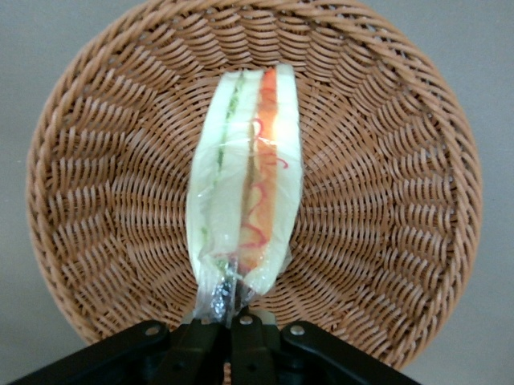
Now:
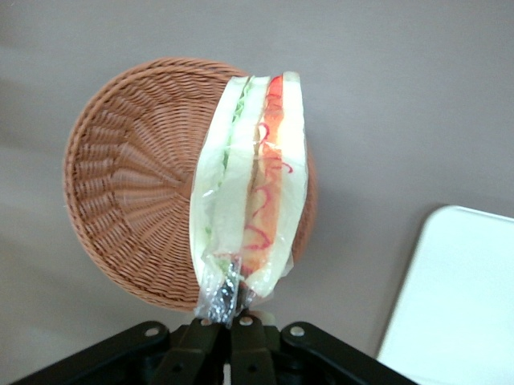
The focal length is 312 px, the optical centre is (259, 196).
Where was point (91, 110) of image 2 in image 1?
[87, 66]
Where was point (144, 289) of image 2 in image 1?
hidden
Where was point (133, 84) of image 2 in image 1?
[169, 25]
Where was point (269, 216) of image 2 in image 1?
moved
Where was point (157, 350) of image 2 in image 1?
on the gripper
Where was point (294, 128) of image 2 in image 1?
moved
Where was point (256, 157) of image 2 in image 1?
moved
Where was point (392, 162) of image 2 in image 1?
out of view
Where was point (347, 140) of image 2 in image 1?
[499, 157]
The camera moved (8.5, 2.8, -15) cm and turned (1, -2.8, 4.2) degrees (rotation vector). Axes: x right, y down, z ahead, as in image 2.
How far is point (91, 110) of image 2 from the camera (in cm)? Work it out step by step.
Match in image 1: (87, 66)
Lens distortion: small
With the camera's turn undone = (87, 66) rotated by (-1, 2.8, -4.2) degrees = (99, 88)
Shift in y = 88 - 110 = -22 px
Pixels from centre = 88 - 196 = -108 px
Depth = (focal length × move down - pixels from centre × move ahead) / shift = (312 × 2.8 - (-108) × (-15)) / (-22) = (873.6 - 1620) / (-22) = -746.4 / (-22) = 33.9 cm
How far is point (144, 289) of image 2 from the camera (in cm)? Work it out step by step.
Match in image 1: hidden, so can't triangulate
Depth by eye ≈ 38.6 cm
